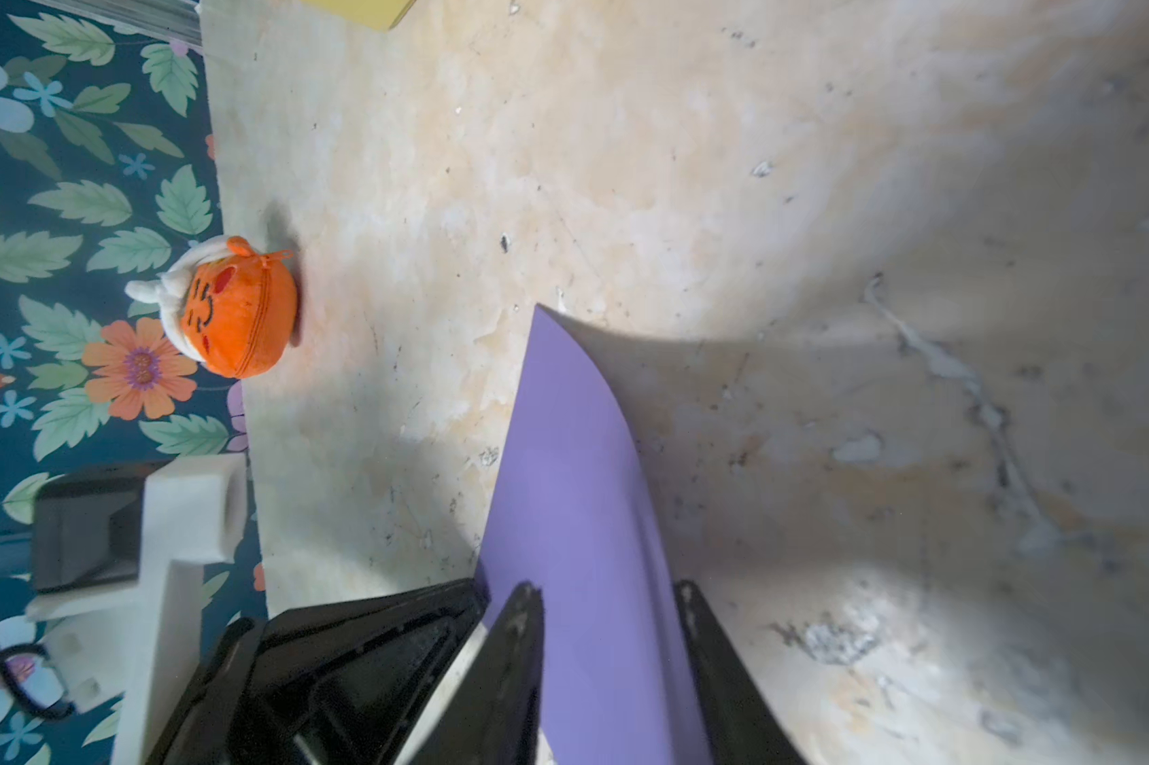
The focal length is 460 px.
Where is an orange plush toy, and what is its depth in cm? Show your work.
Position in the image: (224, 296)
Endpoints: (170, 341), (290, 274)
Apparent size = √((290 − 170)² + (341 − 274)²) = 137 px
Physical size ≈ 10.1 cm
Distance from the camera = focal length × physical size / apparent size = 460 × 10.1 / 137 = 33.9 cm
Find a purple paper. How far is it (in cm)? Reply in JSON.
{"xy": [572, 537], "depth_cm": 16.9}
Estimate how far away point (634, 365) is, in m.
0.14
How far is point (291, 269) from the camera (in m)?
0.36
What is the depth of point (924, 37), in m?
0.09
